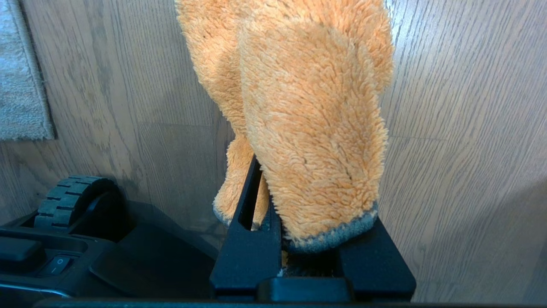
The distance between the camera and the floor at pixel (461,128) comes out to 17 inches.
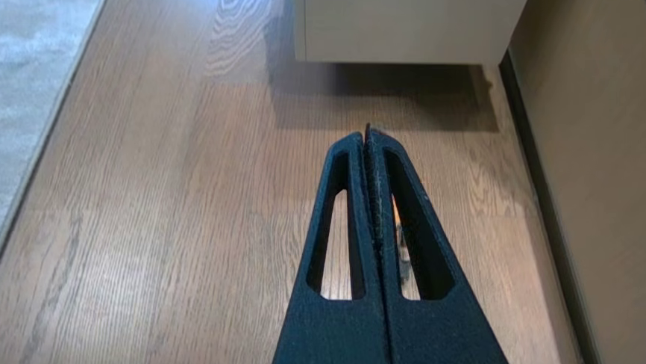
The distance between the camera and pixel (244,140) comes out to 36 inches.
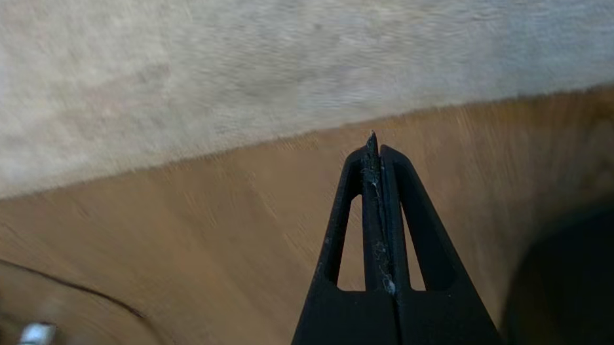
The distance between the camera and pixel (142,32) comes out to 16 inches.
